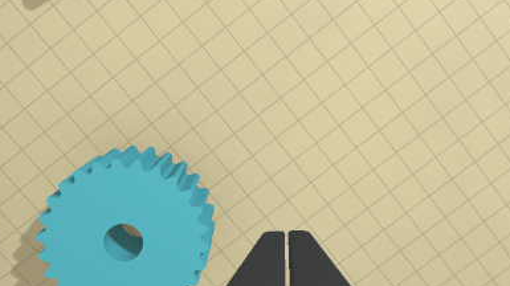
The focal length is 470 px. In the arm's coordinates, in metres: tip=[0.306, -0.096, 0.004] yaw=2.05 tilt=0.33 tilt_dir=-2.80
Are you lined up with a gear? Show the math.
Gear: at (115, 253)
Where the gripper would land: (275, 158)
Offset right in the image ≈ -0.058 m
Offset up in the image ≈ -0.029 m
Image right, in the arm's axes = (cos(yaw), sin(yaw)) = (cos(2.05), sin(2.05)) = (-0.461, 0.887)
Image up, in the arm's axes = (-sin(yaw), cos(yaw)) = (-0.887, -0.461)
Move = offset right · image right + offset up · image up = -0.058 · (-0.461, 0.887) + (-0.029) · (-0.887, -0.461) = (0.052, -0.038) m
Goal = tip + move = (0.306, -0.096) + (0.052, -0.038) = (0.358, -0.134) m
Distance to move = √(0.052² + (-0.038)²) = 0.064 m
Lined up (within 0.02 m)? 0.064 ≥ 0.02, so no
